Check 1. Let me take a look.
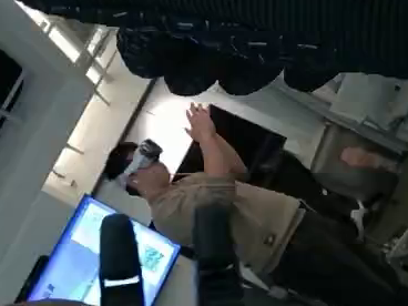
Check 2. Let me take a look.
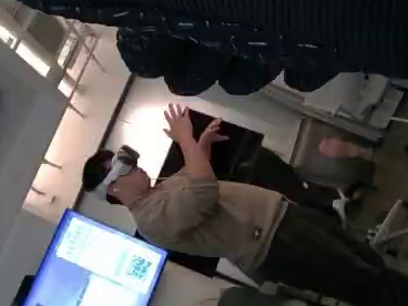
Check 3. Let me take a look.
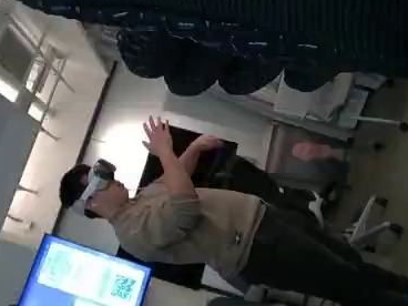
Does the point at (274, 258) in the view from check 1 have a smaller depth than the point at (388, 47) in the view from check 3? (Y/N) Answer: N
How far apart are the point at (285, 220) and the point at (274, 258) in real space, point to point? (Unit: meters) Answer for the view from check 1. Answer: 0.12 m
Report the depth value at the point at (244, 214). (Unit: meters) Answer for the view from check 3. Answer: 1.44 m
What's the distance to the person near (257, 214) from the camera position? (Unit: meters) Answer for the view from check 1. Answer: 1.40 m
